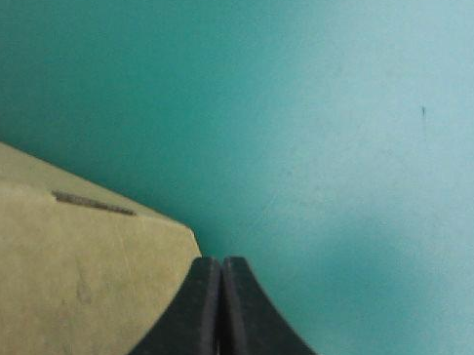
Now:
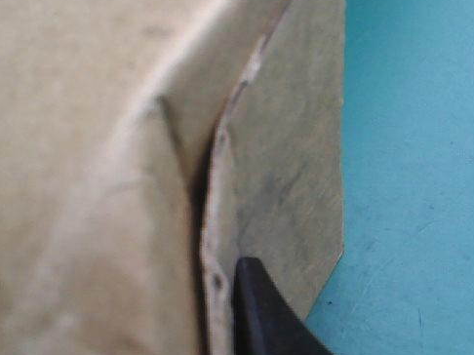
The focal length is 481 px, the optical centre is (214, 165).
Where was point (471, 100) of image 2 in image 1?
[266, 122]
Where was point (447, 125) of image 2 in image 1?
[246, 150]
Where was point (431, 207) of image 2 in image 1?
[233, 231]
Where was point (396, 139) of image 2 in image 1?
[207, 169]
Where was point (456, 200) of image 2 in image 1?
[252, 223]
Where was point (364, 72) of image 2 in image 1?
[179, 100]
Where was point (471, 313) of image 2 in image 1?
hidden
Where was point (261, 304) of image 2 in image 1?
on the gripper
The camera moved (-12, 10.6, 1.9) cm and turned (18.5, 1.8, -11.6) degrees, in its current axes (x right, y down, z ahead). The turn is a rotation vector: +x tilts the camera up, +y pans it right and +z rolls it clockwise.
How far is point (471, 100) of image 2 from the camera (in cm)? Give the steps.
In image 1: (266, 122)
Lens distortion: small
Without the rotation = (266, 122) rotated by (-18.5, -1.8, 11.6) degrees = (244, 289)
Shift in x = 244 - 471 = -227 px
Pixels from centre = 244 - 214 = 30 px
Depth = (focal length · move right - pixels from centre · move ahead) / shift = (481 · (-12) - 30 · 1.9) / (-227) = (-5772 - 57) / (-227) = -5829 / (-227) = 25.7 cm
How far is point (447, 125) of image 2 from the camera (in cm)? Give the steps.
In image 1: (246, 150)
Lens distortion: small
Without the rotation = (246, 150) rotated by (-18.5, -1.8, 11.6) degrees = (218, 314)
Shift in x = 218 - 447 = -229 px
Pixels from centre = 218 - 214 = 4 px
Depth = (focal length · move right - pixels from centre · move ahead) / shift = (481 · (-12) - 4 · 1.9) / (-229) = (-5772 - 7.6) / (-229) = -5779.6 / (-229) = 25.2 cm
